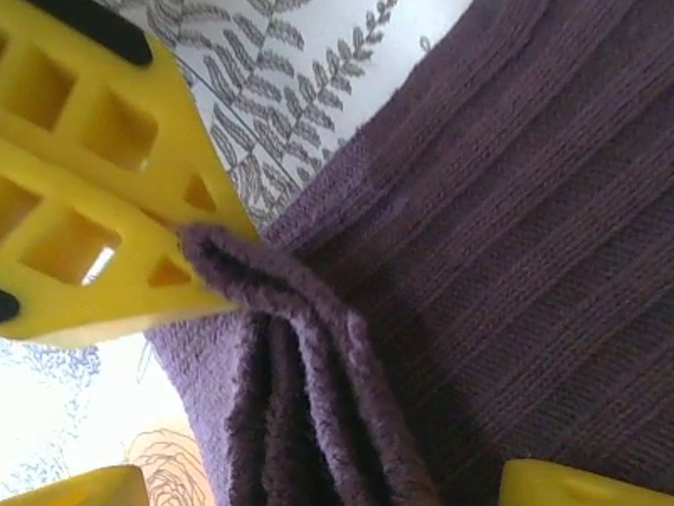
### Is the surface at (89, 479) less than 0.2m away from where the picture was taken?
Yes

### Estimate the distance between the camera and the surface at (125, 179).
0.098m

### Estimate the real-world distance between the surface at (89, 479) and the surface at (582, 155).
0.084m

